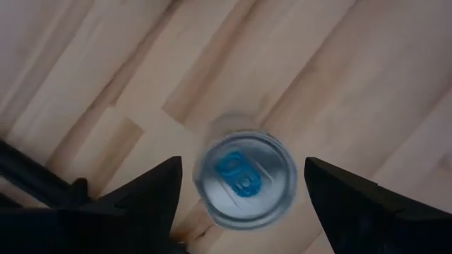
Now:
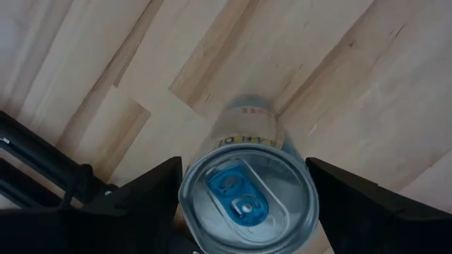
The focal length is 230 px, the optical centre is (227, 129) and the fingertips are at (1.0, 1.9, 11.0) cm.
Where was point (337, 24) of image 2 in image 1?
[301, 54]
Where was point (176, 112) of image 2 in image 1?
[168, 128]
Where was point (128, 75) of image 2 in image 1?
[124, 96]
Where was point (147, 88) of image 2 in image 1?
[142, 107]
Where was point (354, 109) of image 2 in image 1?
[319, 122]
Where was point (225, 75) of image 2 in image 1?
[212, 95]
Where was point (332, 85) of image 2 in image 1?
[300, 102]
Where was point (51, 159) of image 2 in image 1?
[41, 179]
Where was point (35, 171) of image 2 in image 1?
[23, 191]
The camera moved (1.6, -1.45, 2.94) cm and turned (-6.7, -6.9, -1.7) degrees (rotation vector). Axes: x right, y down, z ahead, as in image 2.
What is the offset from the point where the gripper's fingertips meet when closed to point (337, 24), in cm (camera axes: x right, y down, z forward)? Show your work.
In image 1: (301, 54)
Lens distortion: small
Without the rotation = (301, 54) rotated by (6.7, 6.9, 1.7) degrees = (340, 21)
Disparity in x = 340 - 337 = 3 px, too small to triangulate
Depth ≈ 18.4 cm
Right of the camera = (x - centre x) * depth / focal length = (337 - 227) * 18.4 / 230 = 8.8 cm
Down from the camera = (y - centre y) * depth / focal length = (24 - 129) * 18.4 / 230 = -8.4 cm
From the fingertips = (right, down, depth) - fingertips = (8.8, -8.4, 18.4) - (1.0, 1.9, 11.0) = (7.8, -10.3, 7.4) cm
Between the fingers? no
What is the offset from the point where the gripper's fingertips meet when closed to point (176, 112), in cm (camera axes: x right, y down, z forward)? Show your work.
In image 1: (168, 128)
Lens distortion: small
Without the rotation = (168, 128) rotated by (6.7, 6.9, 1.7) degrees = (197, 100)
Disparity in x = 197 - 176 = 21 px
Pixels from centre = 197 - 227 = -30 px
Depth = (focal length * move right - pixels from centre * move ahead) / disparity = (230 * 1.6 - (-30) * 2.94) / 21 = (368 - (-88.2)) / 21 = 456.2 / 21 = 21.7 cm
Right of the camera = (x - centre x) * depth / focal length = (176 - 227) * 21.7 / 230 = -4.8 cm
Down from the camera = (y - centre y) * depth / focal length = (112 - 129) * 21.7 / 230 = -1.6 cm
From the fingertips = (right, down, depth) - fingertips = (-4.8, -1.6, 21.7) - (1.0, 1.9, 11.0) = (-5.8, -3.5, 10.7) cm
Between the fingers? no
